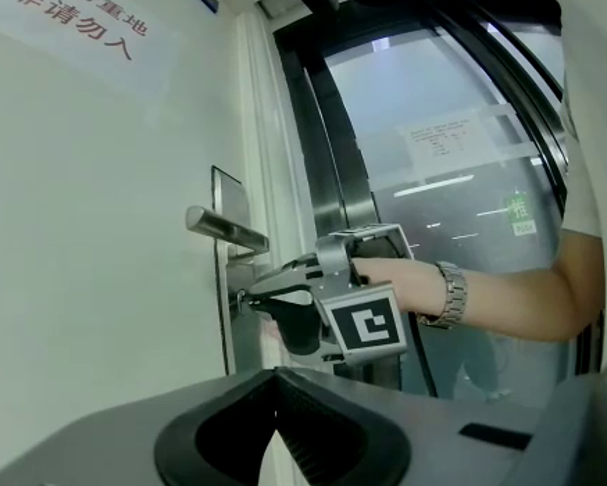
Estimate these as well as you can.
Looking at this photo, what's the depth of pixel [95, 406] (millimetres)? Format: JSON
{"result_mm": 83}
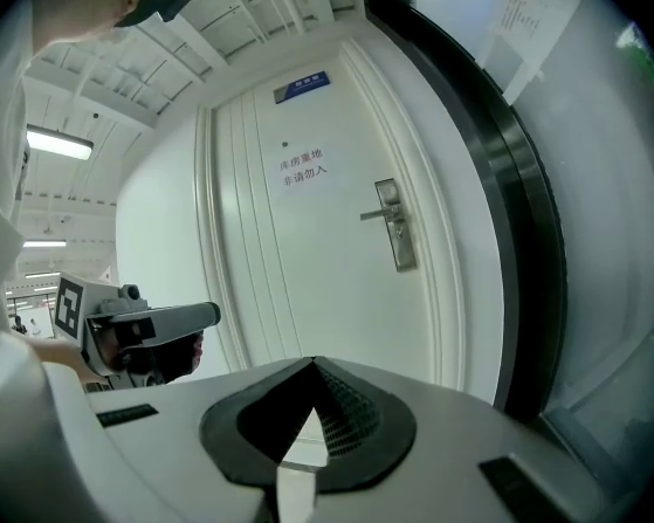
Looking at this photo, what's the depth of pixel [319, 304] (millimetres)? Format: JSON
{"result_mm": 677}
